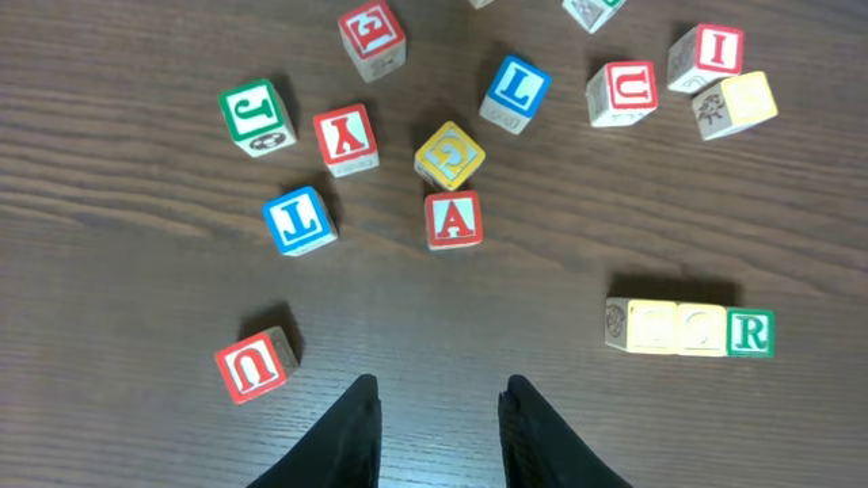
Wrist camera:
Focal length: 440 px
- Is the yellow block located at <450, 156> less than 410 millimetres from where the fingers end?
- yes
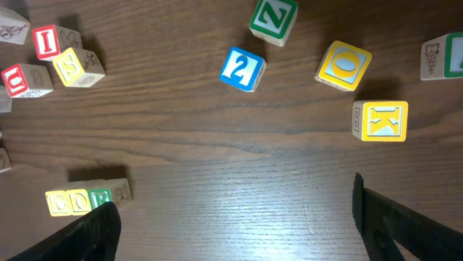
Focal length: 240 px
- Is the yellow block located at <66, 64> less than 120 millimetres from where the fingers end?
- no
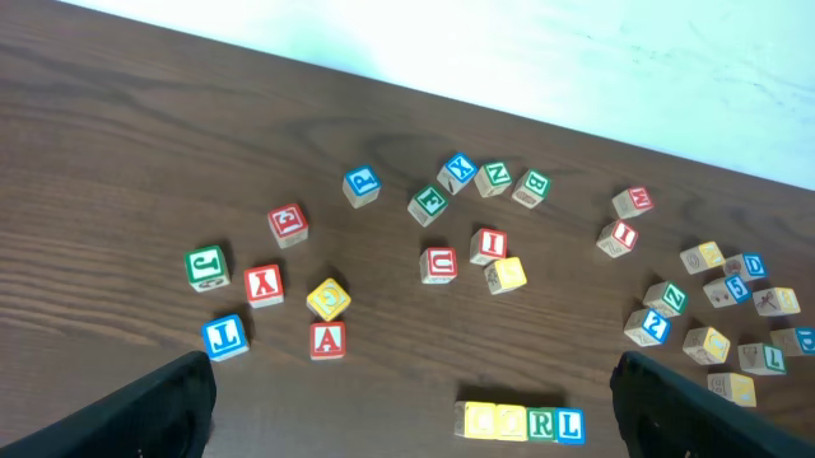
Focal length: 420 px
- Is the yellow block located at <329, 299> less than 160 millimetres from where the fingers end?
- no
